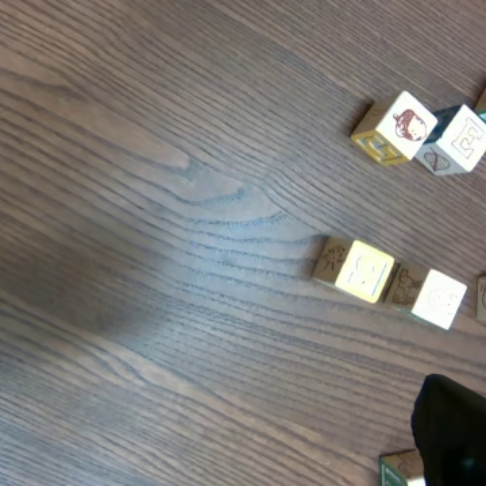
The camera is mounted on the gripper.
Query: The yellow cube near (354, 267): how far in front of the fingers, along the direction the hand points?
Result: Projected onto the approach axis, the distance from the fingertips to the yellow cube near (354, 267) comes to 15.8 cm.
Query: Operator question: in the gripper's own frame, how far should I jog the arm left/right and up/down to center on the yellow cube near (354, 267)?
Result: The alignment correction needed for the yellow cube near (354, 267) in the gripper's frame is 10.4 cm right and 5.5 cm down.
